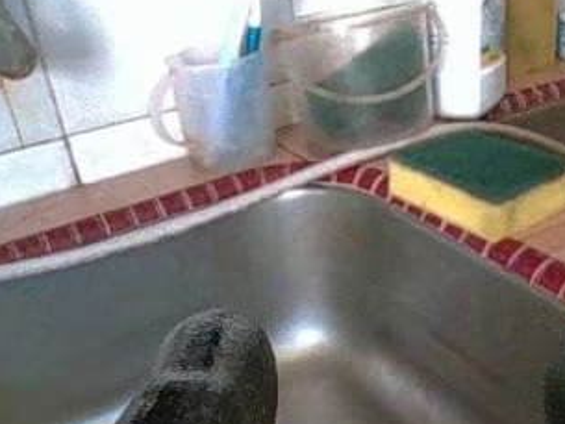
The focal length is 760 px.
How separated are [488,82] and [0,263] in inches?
14.77

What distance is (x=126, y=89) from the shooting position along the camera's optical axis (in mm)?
564

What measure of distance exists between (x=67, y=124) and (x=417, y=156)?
0.827 feet

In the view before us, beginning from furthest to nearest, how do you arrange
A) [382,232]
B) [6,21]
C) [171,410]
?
[382,232] → [6,21] → [171,410]

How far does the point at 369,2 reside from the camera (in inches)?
24.53

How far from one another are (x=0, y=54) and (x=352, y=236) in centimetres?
24.3

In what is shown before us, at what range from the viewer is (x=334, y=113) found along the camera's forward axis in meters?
0.522

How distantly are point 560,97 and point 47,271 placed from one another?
0.445 meters

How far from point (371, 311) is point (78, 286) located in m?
0.201

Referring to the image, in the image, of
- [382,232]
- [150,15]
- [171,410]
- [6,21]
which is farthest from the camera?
[150,15]

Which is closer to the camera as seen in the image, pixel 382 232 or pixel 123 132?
pixel 382 232

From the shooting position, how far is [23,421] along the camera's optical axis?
509 millimetres

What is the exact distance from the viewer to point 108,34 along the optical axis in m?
0.547

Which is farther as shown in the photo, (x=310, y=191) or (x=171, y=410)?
(x=310, y=191)

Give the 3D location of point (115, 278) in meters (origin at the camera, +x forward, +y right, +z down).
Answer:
(0.504, -0.108, 0.044)

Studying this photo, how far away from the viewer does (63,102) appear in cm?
54.8

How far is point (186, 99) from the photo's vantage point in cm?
53.7

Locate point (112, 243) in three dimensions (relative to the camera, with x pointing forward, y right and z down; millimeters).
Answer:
(484, -106, 20)

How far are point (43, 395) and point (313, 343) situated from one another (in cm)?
19.7

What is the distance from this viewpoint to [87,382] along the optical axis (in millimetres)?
523

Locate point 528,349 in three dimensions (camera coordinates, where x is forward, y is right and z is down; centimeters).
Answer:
(39.4, 13.5, 7.4)

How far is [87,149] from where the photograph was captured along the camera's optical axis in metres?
0.565
